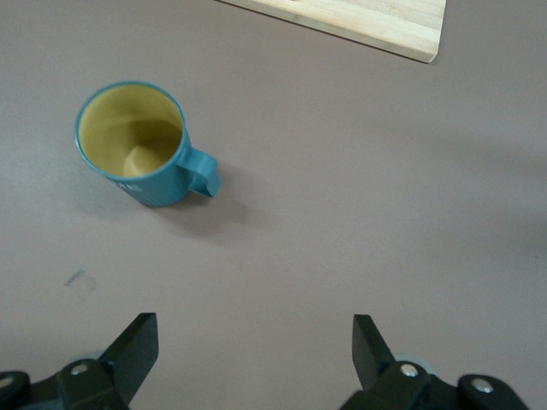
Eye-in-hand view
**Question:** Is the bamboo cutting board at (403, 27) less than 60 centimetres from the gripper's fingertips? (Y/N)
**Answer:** Y

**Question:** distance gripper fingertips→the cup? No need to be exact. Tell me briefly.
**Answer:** Distance from the fingertips to the cup: 25 centimetres.

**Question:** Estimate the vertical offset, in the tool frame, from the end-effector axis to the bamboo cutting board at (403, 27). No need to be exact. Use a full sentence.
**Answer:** You'd move 26 centimetres up.

